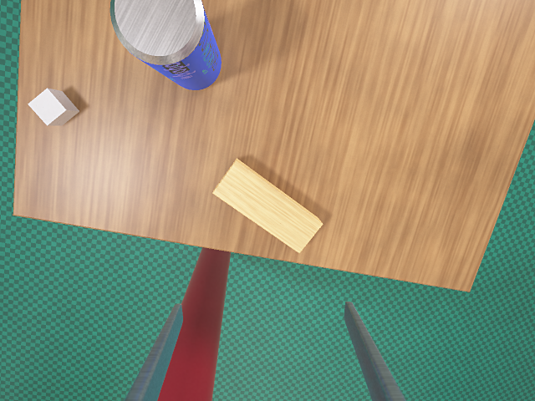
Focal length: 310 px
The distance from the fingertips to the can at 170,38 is 15.7 centimeters.
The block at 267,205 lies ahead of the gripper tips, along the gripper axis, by 19.2 centimeters.
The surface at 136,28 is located 16.7 centimeters from the end effector's fingertips.
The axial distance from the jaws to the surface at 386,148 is 23.1 centimeters.
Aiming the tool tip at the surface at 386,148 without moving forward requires 13.4 centimeters to the right and 2.4 centimeters up.
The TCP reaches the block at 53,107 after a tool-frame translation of 19.0 centimeters to the left, 6.9 centimeters up and 19.6 centimeters forward.
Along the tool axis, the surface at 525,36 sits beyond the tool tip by 25.0 centimeters.
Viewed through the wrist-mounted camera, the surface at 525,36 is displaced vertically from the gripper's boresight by 13.6 centimeters up.
